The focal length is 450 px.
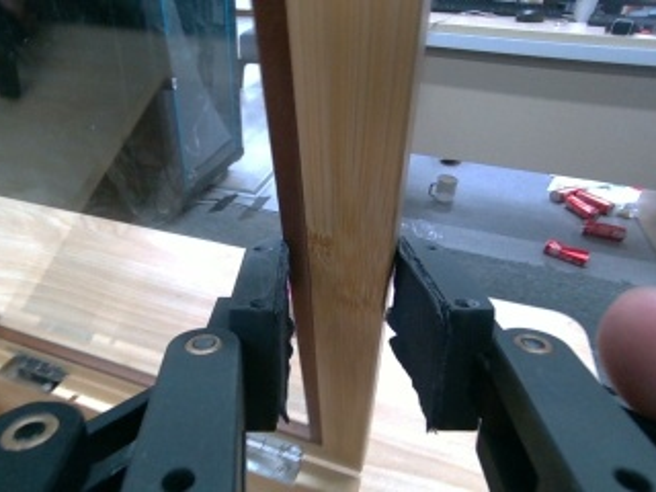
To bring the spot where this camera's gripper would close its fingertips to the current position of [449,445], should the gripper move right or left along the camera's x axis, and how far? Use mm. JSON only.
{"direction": "right", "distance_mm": 77}

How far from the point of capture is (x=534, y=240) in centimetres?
177.6

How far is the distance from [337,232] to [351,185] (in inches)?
0.45

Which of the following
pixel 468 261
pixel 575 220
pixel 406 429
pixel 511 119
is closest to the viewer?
pixel 406 429

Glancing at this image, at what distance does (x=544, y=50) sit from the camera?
1276 mm

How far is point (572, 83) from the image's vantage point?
1.331 metres

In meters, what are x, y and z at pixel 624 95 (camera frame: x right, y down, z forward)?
(0.851, -0.434, 1.314)

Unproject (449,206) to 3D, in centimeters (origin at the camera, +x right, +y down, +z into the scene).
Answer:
(53.0, -17.5, 197.4)

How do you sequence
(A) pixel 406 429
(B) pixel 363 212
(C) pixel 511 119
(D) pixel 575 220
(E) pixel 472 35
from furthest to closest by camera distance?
(D) pixel 575 220, (C) pixel 511 119, (E) pixel 472 35, (A) pixel 406 429, (B) pixel 363 212

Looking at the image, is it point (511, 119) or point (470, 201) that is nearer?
point (511, 119)

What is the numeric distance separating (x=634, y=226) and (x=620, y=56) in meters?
0.916

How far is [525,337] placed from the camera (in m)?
0.074

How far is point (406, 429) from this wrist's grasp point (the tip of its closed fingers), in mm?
231

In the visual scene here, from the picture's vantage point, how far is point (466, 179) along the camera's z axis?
2193 millimetres

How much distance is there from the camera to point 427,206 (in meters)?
1.964

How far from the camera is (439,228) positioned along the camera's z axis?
1812mm

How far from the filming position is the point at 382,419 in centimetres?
31.1

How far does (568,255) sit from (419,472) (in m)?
1.614

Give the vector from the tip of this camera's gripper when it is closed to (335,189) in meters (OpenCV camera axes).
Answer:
(-0.002, -0.017, -0.026)

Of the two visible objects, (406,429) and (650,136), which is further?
(650,136)

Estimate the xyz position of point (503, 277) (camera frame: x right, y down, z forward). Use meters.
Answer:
(0.603, 0.110, 1.567)

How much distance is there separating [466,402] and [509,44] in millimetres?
1440

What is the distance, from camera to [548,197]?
2.072m

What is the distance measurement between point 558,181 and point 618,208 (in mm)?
279

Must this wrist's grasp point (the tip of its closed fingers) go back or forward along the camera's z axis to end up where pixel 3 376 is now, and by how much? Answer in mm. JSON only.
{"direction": "forward", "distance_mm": 123}

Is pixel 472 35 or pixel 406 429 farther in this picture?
pixel 472 35

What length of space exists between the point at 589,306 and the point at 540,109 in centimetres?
64.2
